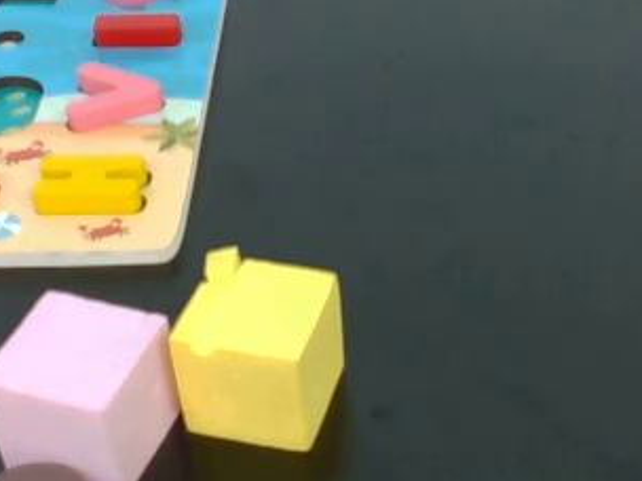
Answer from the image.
Question: Distance of point (248,441) from the lens? (in cm)
Answer: 35.6 centimetres

Question: How far away from the viewer does point (17,469) sit? (in cm)
Answer: 33.7 centimetres

Question: Quick one: point (520,197) nearer the lens than point (541,380)? Reply YES or NO.
Answer: NO

